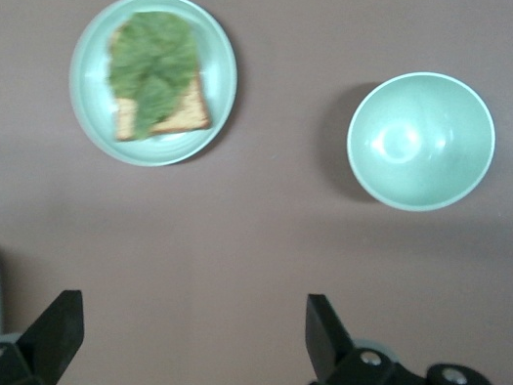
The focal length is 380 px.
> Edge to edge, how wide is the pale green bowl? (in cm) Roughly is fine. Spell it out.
Fourteen centimetres.
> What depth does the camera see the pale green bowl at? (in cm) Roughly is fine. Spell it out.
Forty-one centimetres.
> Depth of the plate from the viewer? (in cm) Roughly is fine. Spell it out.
Forty-six centimetres.
